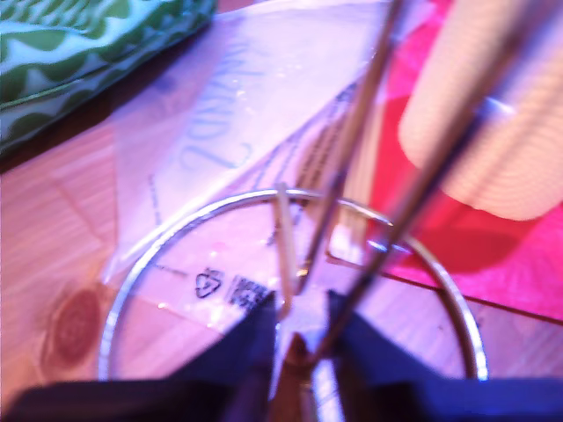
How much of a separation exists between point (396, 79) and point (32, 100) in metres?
0.190

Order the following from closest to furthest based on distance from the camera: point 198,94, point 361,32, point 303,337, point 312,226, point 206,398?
1. point 206,398
2. point 303,337
3. point 312,226
4. point 198,94
5. point 361,32

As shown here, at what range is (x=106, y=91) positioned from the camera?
0.678 feet

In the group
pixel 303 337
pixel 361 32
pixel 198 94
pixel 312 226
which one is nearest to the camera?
pixel 303 337

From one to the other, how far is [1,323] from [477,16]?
197 mm

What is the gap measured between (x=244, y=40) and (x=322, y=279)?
16.4 centimetres

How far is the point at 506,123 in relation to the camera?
151mm

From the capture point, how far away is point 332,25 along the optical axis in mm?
265

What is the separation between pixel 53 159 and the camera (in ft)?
0.583

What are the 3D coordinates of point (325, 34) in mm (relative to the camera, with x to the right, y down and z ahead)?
(25, -117, 259)

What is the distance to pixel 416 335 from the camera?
5.95 inches

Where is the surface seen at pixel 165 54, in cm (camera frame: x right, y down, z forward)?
(-7.0, -9.3, 23.0)

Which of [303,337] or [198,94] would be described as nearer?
[303,337]

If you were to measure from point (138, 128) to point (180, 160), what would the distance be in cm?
2.9

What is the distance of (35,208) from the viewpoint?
0.162 meters

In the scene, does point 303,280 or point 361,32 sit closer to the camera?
point 303,280

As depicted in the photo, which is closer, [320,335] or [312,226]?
[320,335]

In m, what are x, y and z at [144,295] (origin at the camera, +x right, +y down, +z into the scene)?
(-0.053, 0.030, 0.147)

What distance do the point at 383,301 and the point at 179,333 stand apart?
7.8 centimetres

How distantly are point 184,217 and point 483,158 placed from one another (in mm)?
127

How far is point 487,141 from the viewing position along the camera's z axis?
0.161 m

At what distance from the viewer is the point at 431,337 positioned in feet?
0.497

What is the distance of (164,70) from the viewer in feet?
0.728
